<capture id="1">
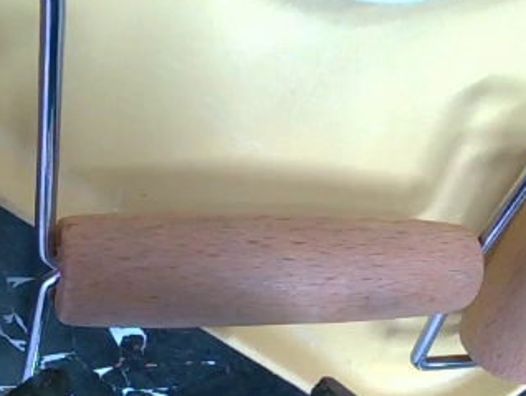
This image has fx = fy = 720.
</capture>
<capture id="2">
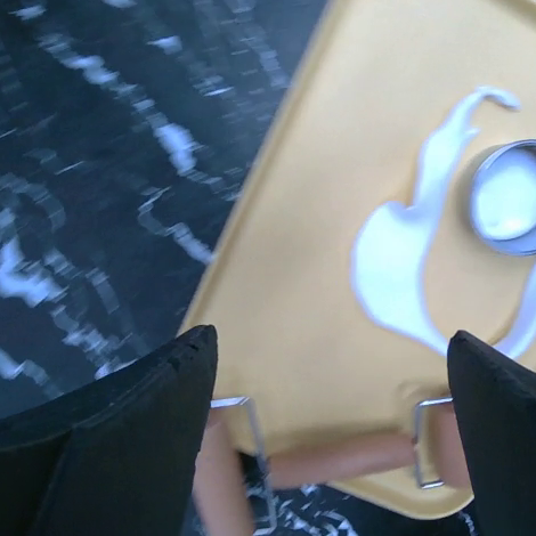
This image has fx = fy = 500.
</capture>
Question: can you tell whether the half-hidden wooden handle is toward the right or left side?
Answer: right

